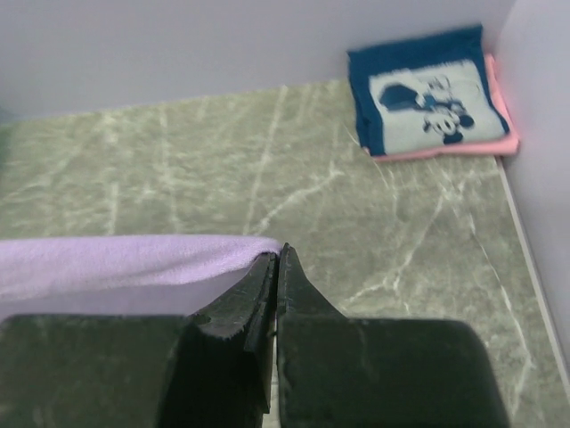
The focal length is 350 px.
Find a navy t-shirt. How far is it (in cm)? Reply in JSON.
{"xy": [427, 89], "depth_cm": 54.5}
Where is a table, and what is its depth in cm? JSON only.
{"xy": [178, 160], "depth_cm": 62.2}
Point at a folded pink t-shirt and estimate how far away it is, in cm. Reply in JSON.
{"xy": [463, 145], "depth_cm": 52.9}
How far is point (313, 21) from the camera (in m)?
0.541
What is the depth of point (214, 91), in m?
0.663
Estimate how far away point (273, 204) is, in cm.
56.4
